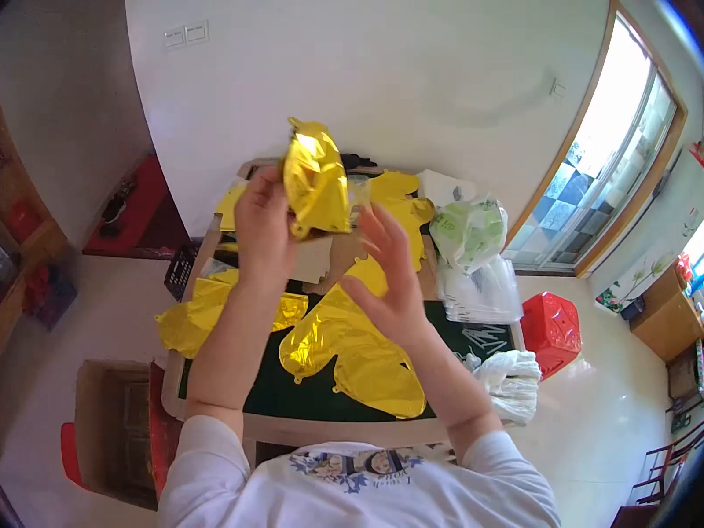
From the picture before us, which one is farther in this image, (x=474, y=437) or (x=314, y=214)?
(x=474, y=437)

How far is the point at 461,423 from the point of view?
0.299 metres

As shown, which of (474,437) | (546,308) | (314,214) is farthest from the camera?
(546,308)

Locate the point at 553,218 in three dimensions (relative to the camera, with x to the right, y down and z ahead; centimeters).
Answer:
(150.2, -32.4, 156.5)

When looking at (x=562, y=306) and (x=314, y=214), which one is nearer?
(x=314, y=214)

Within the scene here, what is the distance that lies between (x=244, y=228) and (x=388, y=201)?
721mm

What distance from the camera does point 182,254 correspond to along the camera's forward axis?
1.414m

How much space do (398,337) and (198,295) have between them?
526mm

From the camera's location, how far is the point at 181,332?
1.736ft

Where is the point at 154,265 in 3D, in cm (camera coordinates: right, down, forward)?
(-150.9, 1.5, 166.9)

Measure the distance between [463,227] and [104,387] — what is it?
47.49 inches

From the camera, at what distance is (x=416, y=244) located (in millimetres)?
826

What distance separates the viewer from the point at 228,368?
0.840 feet

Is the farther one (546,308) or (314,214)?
(546,308)

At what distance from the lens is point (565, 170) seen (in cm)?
126.3

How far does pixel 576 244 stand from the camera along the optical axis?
75.66 inches

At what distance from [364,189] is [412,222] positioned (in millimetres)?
214

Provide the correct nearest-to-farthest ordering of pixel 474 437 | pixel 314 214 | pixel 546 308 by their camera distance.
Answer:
pixel 314 214, pixel 474 437, pixel 546 308

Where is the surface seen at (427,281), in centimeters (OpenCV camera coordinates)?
(21.3, 5.0, 73.9)

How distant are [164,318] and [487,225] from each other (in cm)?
96.6

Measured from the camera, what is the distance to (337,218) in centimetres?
25.5

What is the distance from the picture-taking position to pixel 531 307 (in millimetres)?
1073

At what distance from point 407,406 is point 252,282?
506 mm
